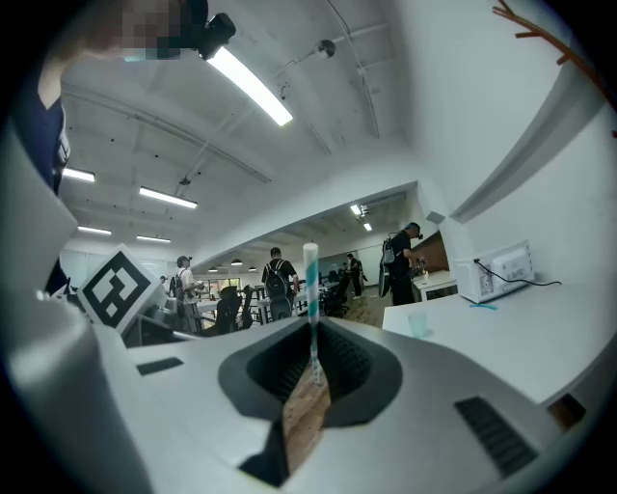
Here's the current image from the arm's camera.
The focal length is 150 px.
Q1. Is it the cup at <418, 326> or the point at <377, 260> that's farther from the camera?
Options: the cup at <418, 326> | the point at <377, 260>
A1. the point at <377, 260>

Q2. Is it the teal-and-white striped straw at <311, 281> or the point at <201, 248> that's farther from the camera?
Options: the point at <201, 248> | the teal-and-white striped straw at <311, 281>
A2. the point at <201, 248>

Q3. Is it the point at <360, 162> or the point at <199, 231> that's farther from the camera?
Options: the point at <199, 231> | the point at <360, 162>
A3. the point at <199, 231>

